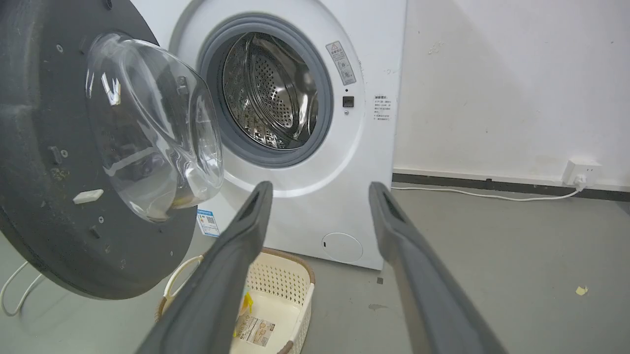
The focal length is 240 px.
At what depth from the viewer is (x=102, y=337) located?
0.57 meters

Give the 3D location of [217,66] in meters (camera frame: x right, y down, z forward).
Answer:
(-0.230, -0.258, 0.579)

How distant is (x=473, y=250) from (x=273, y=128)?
31.45 inches

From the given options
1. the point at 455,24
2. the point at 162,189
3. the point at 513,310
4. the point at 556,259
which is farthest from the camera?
the point at 455,24

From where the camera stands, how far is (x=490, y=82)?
818 millimetres

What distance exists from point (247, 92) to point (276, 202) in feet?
1.23

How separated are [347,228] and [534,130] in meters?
0.80

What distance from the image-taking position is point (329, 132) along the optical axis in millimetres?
528

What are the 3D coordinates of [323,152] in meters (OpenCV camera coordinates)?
(0.023, -0.049, 0.554)

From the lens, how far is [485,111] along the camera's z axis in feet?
2.84

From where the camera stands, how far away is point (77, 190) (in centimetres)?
23.0

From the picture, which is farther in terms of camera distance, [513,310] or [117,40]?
[513,310]

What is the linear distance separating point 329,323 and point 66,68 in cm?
64.6

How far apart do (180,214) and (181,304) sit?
1.290 ft

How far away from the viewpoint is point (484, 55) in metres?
0.79

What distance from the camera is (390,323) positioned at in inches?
22.00

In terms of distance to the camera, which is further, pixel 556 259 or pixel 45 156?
pixel 556 259

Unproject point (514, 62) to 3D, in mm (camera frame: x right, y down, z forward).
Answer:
(664, -366, 770)

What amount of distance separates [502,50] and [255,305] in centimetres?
107.5

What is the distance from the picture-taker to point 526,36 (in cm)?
72.7

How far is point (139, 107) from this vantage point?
0.31m

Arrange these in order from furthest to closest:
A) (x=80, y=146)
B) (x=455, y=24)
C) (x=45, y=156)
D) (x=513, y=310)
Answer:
(x=455, y=24), (x=513, y=310), (x=80, y=146), (x=45, y=156)

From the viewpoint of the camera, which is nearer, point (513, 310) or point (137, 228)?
point (137, 228)
